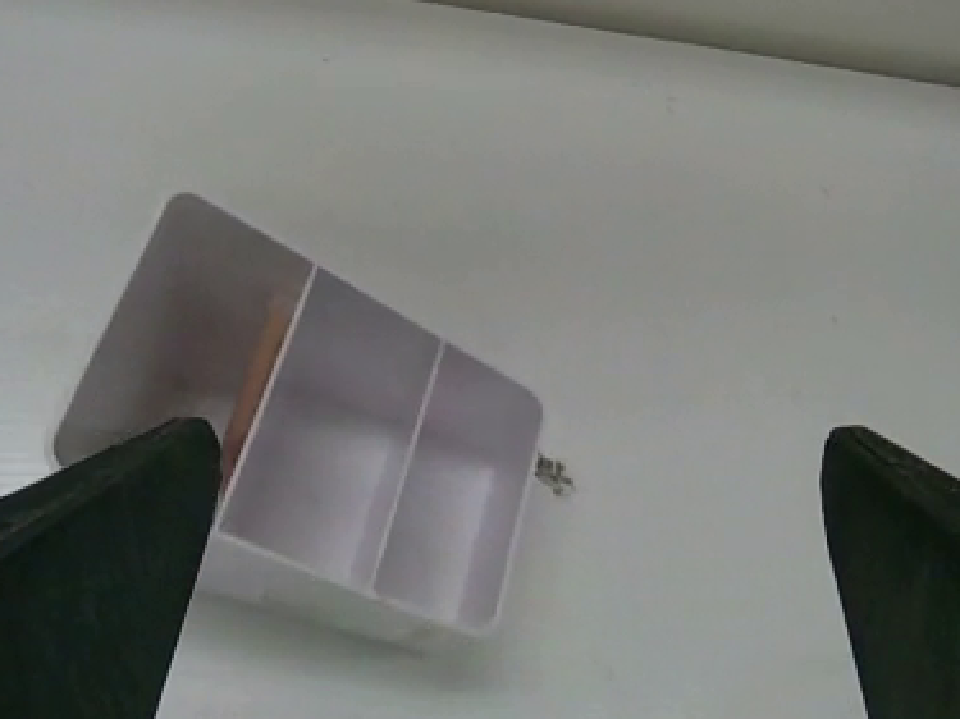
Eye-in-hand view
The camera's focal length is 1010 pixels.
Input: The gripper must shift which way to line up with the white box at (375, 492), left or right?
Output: left
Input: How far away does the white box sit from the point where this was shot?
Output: about 41.6 cm
